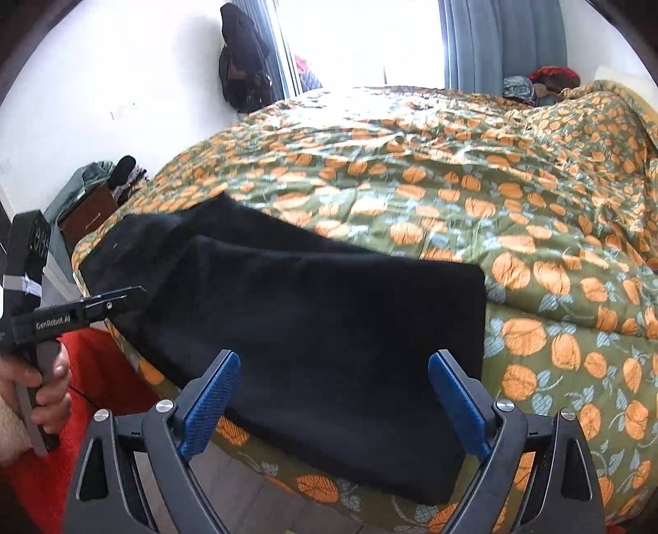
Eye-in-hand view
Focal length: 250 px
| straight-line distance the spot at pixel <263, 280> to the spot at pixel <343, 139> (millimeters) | 419 |
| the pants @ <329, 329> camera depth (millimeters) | 169 |
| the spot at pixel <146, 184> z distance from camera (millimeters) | 660 |
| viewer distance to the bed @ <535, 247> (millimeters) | 212 |
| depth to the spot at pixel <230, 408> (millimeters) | 136 |
